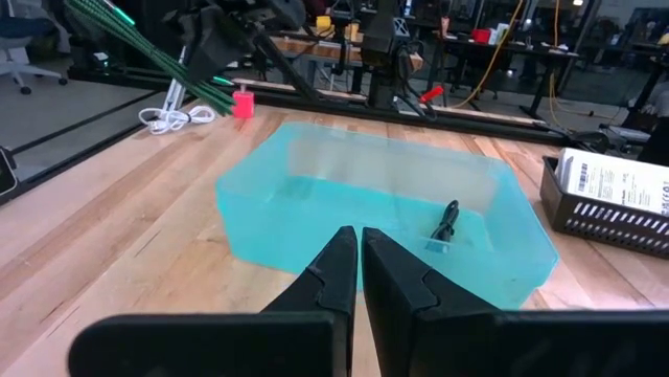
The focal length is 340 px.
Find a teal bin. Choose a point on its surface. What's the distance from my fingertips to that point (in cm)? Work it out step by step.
Where the fingertips would meet: at (365, 244), depth ~ 10.9 cm
Teal bin: at (326, 178), depth ~ 43.5 cm
Ahead = object depth - fingertip depth = 43.5 - 10.9 = 32.6 cm
Right of the fingertips ~ -1.8 cm
Down from the fingertips ~ -2.8 cm
Straight-line distance = sqrt(ahead**2 + right**2 + down**2) = sqrt(32.6**2 + (-1.8)**2 + (-2.8)**2) = 32.8 cm
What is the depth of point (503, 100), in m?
3.82
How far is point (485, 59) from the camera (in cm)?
359.6
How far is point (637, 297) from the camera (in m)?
0.30
